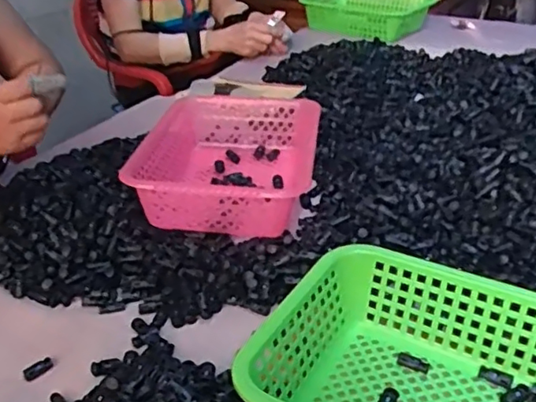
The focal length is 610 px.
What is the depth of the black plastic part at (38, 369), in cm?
55.8
